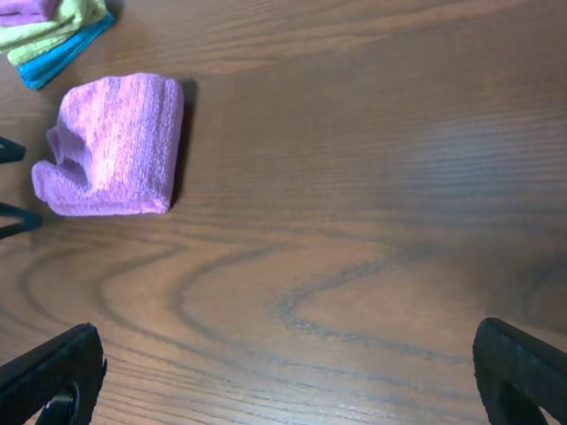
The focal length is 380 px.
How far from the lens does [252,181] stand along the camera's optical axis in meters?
0.32

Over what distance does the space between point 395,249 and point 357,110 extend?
116 mm

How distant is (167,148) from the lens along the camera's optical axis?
1.111 ft

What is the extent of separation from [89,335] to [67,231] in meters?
0.35

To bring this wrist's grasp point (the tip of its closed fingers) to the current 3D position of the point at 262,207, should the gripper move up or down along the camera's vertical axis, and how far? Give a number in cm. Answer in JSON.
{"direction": "up", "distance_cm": 3.9}

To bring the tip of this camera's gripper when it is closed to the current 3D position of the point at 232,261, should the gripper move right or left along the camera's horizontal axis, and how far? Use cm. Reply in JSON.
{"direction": "left", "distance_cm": 3.9}

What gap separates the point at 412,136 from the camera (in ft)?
0.89

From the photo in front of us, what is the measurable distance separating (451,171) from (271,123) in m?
0.15

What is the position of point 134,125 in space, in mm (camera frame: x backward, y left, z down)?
(-337, 132, -77)

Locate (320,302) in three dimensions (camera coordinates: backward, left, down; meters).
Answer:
(-0.256, -0.025, 0.060)

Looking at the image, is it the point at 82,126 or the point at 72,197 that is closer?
the point at 72,197

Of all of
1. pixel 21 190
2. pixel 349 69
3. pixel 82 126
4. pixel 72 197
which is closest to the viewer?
pixel 349 69

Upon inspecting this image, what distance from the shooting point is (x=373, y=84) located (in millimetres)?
301

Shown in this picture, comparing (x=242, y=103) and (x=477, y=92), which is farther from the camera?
(x=242, y=103)

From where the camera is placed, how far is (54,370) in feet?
0.26

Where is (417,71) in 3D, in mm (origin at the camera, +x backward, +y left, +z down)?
(-289, -101, -107)

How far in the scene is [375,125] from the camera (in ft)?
0.94

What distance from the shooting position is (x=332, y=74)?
1.054 feet

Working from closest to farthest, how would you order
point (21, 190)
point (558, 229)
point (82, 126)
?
point (558, 229), point (82, 126), point (21, 190)

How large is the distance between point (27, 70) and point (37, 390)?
561 mm

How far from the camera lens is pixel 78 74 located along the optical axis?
0.50 meters

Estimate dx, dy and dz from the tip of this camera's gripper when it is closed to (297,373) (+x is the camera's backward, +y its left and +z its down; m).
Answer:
(-0.151, -0.010, 0.069)

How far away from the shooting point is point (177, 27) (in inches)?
17.48

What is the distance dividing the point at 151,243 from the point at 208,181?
0.07m

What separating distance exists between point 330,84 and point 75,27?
36.9 cm

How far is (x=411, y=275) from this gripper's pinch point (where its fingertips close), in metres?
0.17

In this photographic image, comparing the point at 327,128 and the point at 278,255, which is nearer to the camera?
the point at 278,255
